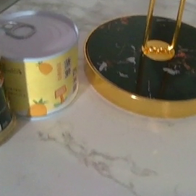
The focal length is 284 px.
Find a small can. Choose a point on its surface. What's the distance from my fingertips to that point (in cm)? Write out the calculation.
Where the fingertips would meet: pixel (130, 151), depth ≈ 9.5 cm
Small can: pixel (38, 61), depth ≈ 20.6 cm
Ahead = object depth - fingertip depth = 20.6 - 9.5 = 11.1 cm
Right of the fingertips ≈ -6.6 cm
Down from the fingertips ≈ -3.1 cm
Straight-line distance = √(ahead² + right² + down²) = √(11.1² + (-6.6)² + (-3.1)²) = 13.3 cm
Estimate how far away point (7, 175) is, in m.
0.197
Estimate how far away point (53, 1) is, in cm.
41.4
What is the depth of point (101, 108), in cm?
25.6
